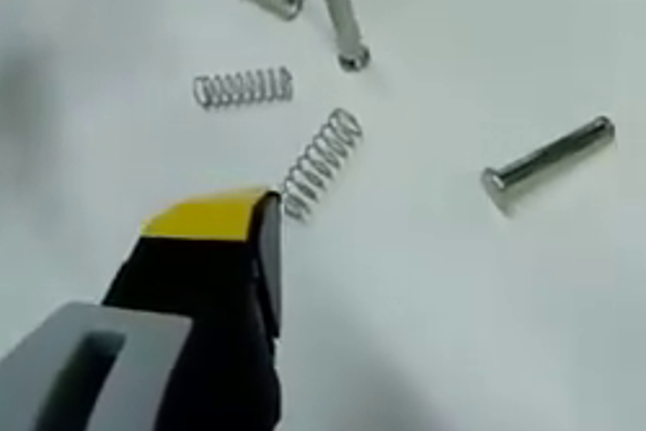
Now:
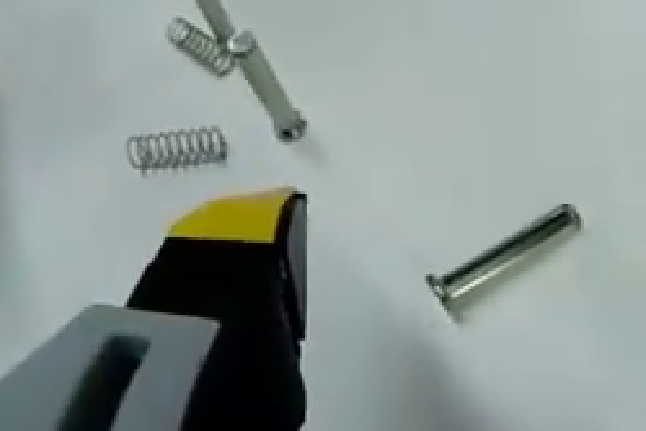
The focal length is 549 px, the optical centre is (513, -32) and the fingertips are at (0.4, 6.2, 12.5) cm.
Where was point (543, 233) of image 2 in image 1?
[582, 143]
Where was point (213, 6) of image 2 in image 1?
out of view
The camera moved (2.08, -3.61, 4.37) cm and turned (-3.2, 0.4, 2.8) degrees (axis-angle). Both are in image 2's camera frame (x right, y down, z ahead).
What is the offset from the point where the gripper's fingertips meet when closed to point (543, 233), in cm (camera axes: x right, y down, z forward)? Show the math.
In image 1: (582, 143)
Lens distortion: too large to triangulate
Depth: about 18.3 cm
Right of the camera: about 1.1 cm
Down from the camera: about 9.7 cm
From the fingertips = (right, down, depth) - fingertips = (1.1, 9.7, 18.3) - (0.4, 6.2, 12.5) = (0.7, 3.5, 5.8) cm
Would the fingertips close on that exact spot? no
